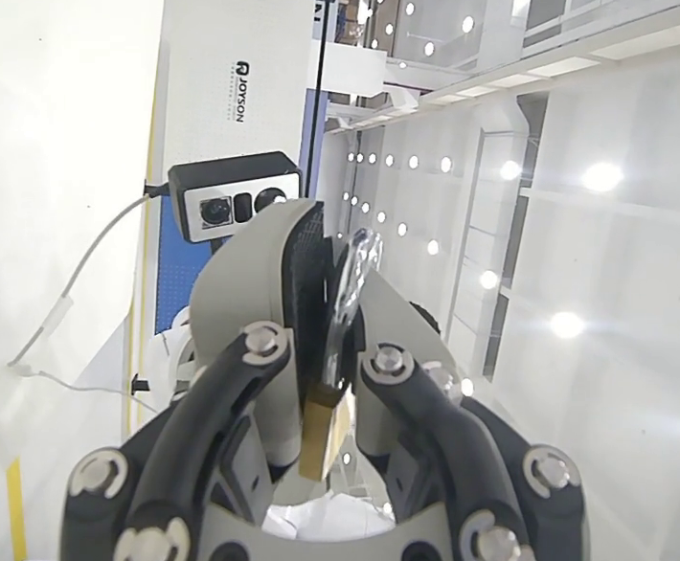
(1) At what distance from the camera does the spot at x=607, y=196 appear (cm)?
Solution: 419.6 cm.
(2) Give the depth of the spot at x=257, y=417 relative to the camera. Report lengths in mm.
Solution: 94 mm.
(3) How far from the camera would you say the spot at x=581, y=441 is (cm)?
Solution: 451.9 cm.
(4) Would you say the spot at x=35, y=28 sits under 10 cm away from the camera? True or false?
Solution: False.
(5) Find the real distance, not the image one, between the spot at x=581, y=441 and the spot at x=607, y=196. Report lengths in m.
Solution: 2.380 m.
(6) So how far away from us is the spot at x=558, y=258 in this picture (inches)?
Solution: 184.1 in.
